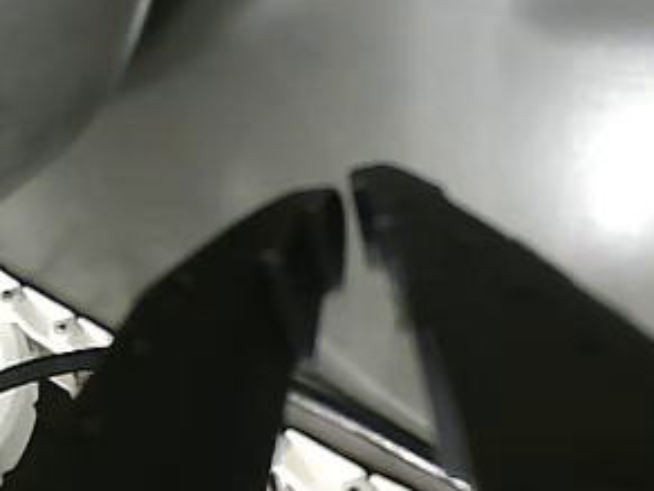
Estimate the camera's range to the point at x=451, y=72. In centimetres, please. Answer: 14.6 centimetres
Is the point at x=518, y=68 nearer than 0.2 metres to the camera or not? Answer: Yes
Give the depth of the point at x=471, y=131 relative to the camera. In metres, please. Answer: 0.150 metres
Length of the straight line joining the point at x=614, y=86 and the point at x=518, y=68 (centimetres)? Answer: 1.5 centimetres
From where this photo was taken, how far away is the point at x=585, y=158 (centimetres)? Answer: 14.0 centimetres
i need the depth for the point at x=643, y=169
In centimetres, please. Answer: 13.4 centimetres
